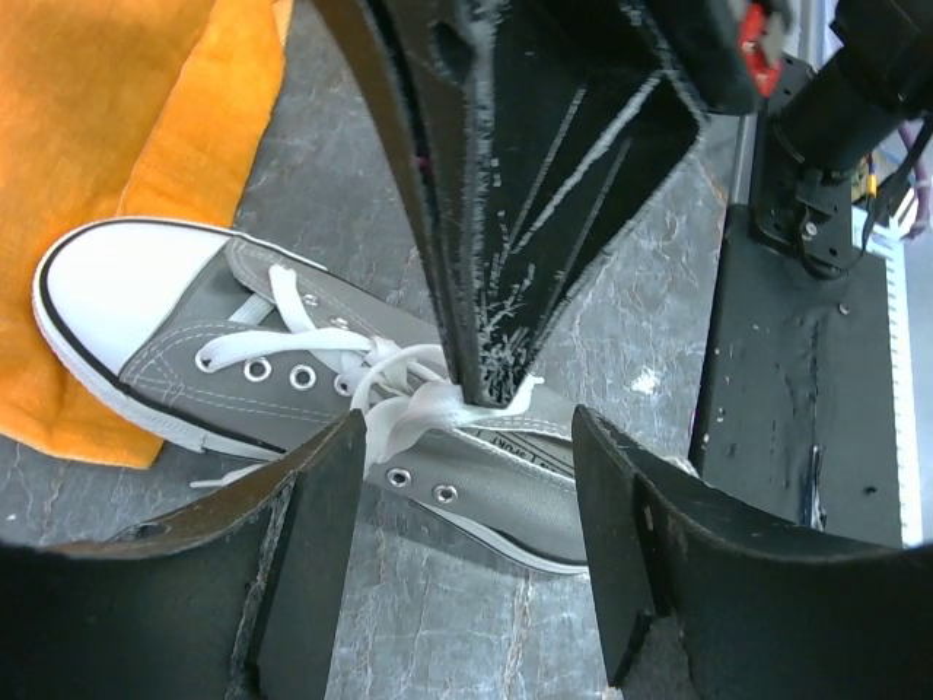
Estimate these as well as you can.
[request] Turning the photo 90 degrees so its left edge becomes the bottom, would the shoe be above or below the gripper?
A: above B: below
[reply] B
[request] If this image were projected onto a see-through screen, is the shoe on the right or left for viewers behind the screen?
A: right B: left
[reply] A
